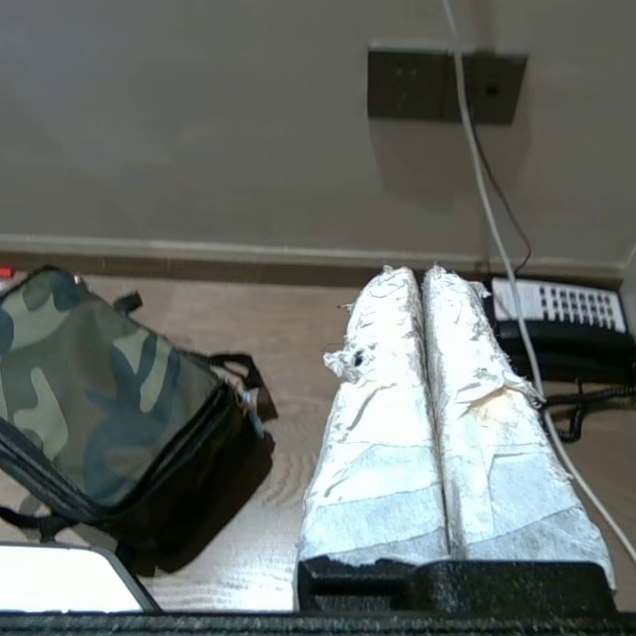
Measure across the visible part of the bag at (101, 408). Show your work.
True size ≈ 29.0 cm
Endpoints: (34, 530), (146, 328)
Apparent size = √((146 − 34)² + (530 − 328)²) = 231 px
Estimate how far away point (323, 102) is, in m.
0.69
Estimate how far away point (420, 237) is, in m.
0.87
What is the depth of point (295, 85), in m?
0.67
